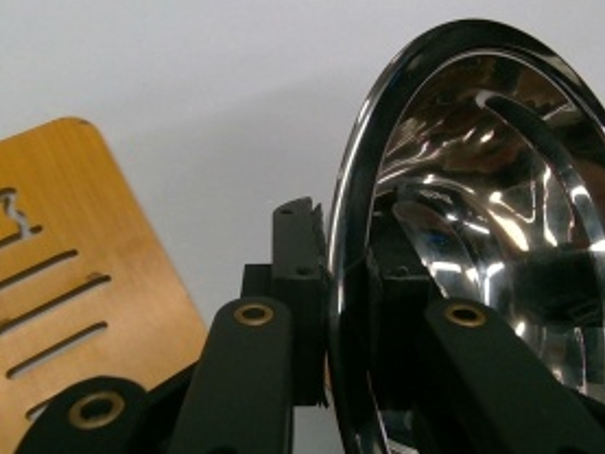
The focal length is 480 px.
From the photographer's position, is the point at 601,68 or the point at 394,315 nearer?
the point at 394,315

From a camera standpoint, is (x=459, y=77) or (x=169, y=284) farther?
(x=169, y=284)

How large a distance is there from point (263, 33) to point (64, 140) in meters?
0.11

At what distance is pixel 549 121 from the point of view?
167 millimetres

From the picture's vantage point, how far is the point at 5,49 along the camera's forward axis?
206mm

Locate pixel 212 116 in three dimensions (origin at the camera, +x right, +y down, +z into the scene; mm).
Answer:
(-40, -50, 211)

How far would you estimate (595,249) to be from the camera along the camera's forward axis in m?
0.17

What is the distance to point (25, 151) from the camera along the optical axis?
0.18m

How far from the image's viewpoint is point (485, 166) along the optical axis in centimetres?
17.2

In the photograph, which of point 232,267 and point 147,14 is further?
point 147,14

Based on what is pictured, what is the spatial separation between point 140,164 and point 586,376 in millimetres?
185

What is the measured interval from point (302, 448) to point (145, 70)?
0.565 feet

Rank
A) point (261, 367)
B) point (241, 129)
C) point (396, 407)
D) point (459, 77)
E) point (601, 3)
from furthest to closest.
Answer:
1. point (601, 3)
2. point (241, 129)
3. point (459, 77)
4. point (396, 407)
5. point (261, 367)

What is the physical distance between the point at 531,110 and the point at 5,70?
0.21 metres

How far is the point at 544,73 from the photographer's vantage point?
155 millimetres

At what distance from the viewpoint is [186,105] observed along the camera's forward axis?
0.690 feet

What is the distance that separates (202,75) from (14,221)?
4.02 inches

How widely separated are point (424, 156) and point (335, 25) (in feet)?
0.38

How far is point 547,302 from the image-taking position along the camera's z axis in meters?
0.17

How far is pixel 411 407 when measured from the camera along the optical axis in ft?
0.27

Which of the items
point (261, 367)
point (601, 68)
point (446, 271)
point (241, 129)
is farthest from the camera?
point (601, 68)

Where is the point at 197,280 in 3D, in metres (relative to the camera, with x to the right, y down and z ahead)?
(-0.040, 0.020, 0.182)

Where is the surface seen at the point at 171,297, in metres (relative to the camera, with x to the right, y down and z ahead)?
(-0.048, 0.026, 0.174)
